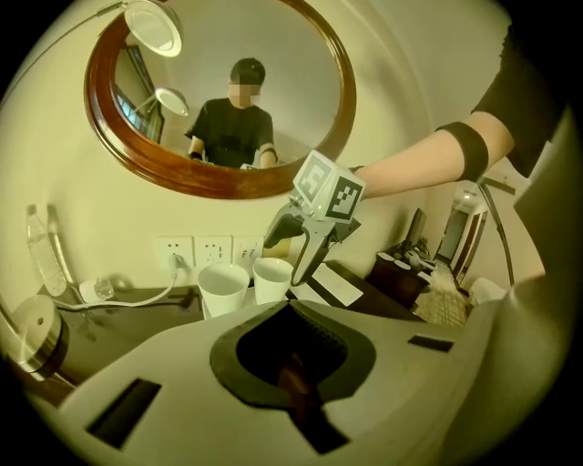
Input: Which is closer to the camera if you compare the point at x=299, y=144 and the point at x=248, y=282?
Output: Looks like the point at x=248, y=282.
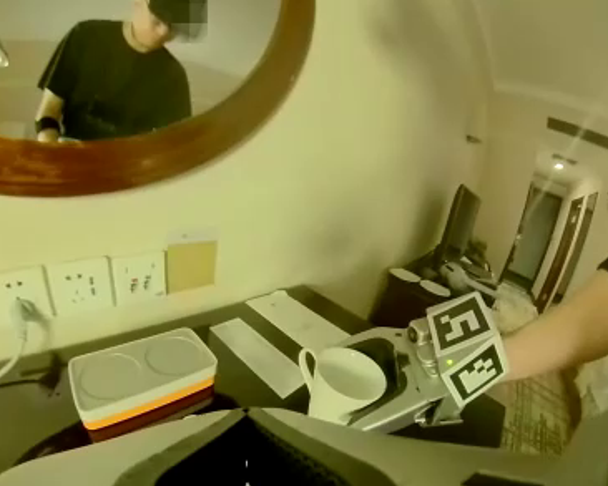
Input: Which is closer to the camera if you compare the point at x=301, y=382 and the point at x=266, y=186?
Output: Looks like the point at x=301, y=382.
